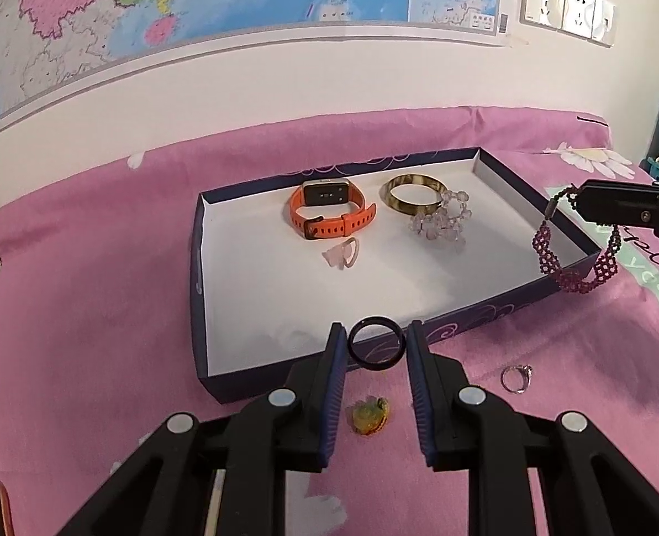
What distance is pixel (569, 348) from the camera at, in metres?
roughly 0.187 metres
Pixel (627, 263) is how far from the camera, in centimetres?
roughly 23.4 centimetres
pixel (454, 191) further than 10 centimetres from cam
yes
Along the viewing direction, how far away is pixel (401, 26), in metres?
roughly 0.315 metres
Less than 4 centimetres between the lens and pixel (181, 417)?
no
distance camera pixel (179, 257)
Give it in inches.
roughly 10.8 inches
